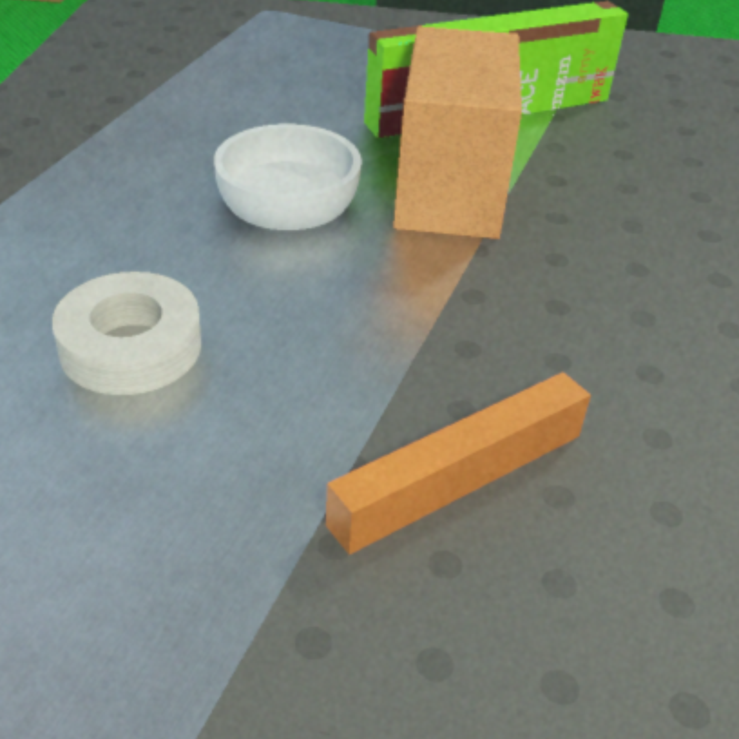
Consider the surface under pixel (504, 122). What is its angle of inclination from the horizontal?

~90°

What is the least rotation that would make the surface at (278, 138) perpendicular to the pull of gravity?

~85°

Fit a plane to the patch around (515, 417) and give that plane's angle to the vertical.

~90°

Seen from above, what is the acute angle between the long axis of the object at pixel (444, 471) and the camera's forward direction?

~52°

